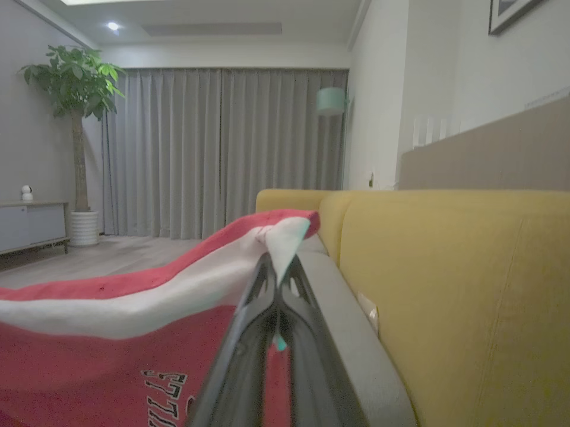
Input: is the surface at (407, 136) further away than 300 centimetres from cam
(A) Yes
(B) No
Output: B
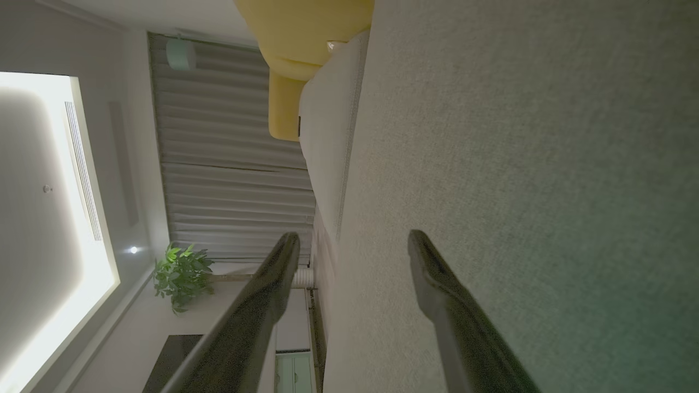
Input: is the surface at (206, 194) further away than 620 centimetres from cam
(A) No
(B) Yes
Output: A
